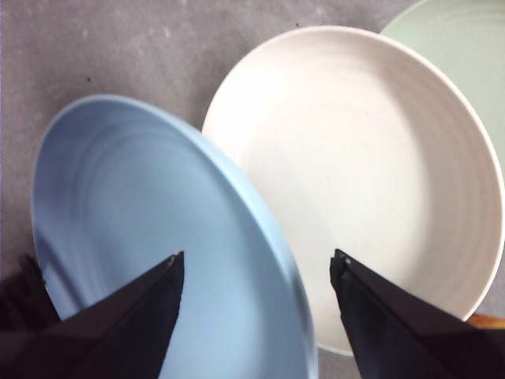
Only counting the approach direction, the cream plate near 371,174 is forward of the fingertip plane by 0.09 metres.
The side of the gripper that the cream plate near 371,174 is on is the right.
